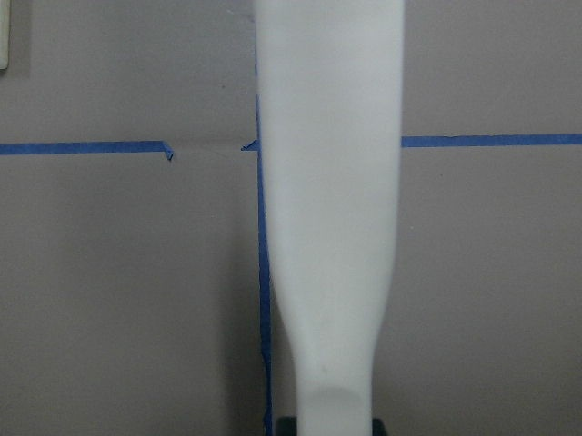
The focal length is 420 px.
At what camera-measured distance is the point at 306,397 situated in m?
0.150

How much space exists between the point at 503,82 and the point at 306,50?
312 millimetres

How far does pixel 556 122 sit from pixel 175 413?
1.482 feet

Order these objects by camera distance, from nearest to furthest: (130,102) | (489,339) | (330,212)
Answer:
1. (330,212)
2. (130,102)
3. (489,339)

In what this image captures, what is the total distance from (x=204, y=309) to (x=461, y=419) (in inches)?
10.68

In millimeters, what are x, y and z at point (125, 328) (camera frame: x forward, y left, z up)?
(390, 155, -104)

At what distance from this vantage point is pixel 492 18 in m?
0.385

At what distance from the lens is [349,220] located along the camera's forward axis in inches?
5.86

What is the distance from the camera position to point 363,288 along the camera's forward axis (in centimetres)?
15.0

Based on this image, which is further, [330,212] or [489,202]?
[489,202]

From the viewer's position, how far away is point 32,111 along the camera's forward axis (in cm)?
37.5

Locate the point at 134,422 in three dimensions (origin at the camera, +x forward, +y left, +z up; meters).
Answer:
(0.396, 0.149, -0.195)

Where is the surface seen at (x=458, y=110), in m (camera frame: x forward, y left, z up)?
(0.389, -0.154, 0.098)

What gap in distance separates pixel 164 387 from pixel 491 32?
449 mm

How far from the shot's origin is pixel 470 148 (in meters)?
0.392

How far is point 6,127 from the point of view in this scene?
375mm

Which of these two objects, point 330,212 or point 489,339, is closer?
point 330,212

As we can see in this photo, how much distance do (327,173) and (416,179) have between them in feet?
0.869

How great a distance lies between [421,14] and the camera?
1.253ft

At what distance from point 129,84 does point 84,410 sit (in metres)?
0.304

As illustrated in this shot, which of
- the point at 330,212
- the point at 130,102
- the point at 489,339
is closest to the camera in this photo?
the point at 330,212

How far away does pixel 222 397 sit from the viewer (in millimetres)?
398
